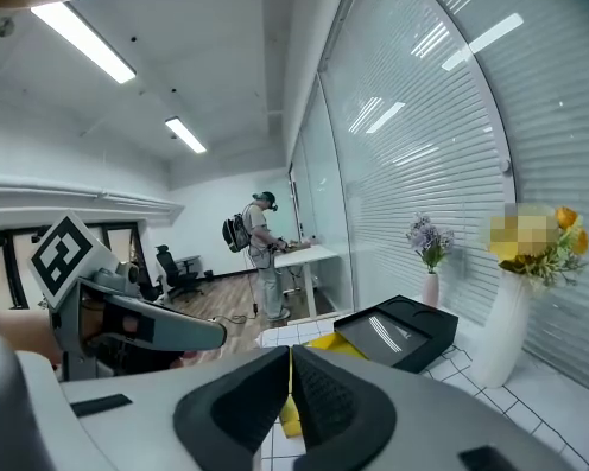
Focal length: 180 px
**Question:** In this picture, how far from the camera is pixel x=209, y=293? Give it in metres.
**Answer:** The depth is 3.245m.

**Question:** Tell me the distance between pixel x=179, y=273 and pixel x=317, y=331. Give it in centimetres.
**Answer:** Around 403.4cm.

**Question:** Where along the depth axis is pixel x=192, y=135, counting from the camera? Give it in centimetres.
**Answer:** I'd say 266.2cm.

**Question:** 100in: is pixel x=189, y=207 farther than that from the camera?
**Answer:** Yep

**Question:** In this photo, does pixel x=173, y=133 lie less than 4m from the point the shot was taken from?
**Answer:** Yep

